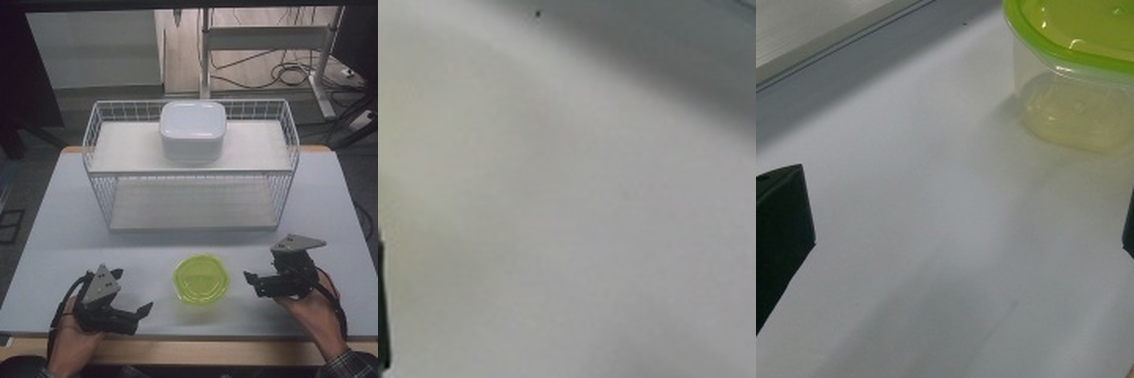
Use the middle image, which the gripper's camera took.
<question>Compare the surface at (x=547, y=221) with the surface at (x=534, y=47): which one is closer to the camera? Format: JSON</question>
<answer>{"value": "surface at (x=547, y=221)"}</answer>
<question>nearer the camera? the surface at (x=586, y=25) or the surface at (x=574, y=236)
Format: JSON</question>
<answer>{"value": "surface at (x=574, y=236)"}</answer>
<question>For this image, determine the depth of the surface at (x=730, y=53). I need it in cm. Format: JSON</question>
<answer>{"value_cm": 19.9}</answer>
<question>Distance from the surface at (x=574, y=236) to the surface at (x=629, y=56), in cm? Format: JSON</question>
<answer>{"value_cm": 6.3}</answer>
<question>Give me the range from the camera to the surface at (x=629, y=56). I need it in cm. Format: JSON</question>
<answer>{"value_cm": 20.2}</answer>
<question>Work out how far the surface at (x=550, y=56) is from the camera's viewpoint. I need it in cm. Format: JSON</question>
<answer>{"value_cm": 20.4}</answer>
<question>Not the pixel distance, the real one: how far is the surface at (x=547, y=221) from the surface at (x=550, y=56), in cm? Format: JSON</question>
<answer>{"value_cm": 5.8}</answer>
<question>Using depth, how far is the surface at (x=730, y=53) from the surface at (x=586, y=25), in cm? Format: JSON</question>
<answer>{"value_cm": 4.5}</answer>
